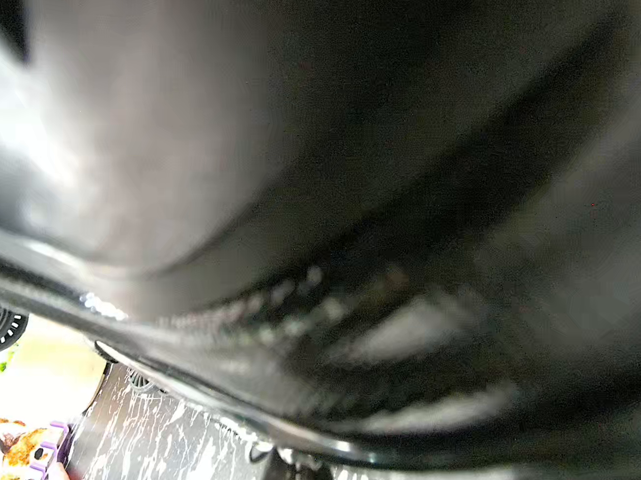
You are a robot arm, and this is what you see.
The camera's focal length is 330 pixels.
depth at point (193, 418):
27.3 centimetres
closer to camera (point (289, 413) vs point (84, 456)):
point (289, 413)
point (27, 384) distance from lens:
42.6 centimetres
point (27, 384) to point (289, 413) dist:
54.4 centimetres
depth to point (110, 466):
34.1 centimetres
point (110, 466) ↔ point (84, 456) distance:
9.8 centimetres
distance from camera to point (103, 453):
36.8 centimetres
